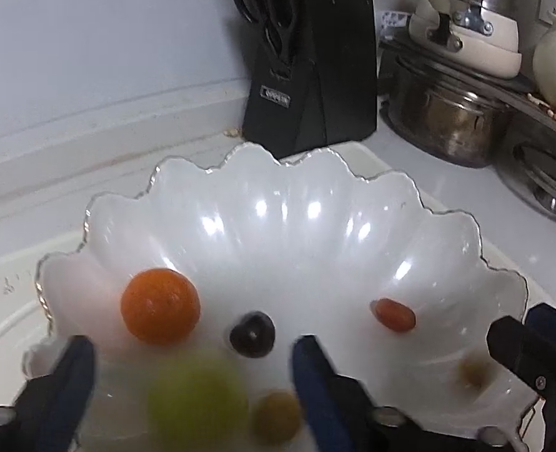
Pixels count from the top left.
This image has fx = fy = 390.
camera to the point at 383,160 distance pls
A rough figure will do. Approximately 19 in.
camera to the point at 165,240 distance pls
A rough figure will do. Approximately 10 in.
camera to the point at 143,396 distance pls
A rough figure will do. Approximately 7 in.
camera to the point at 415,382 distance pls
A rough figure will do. Approximately 9 in.
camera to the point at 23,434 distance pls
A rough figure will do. Approximately 2 in.
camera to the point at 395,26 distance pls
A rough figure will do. Approximately 20 in.
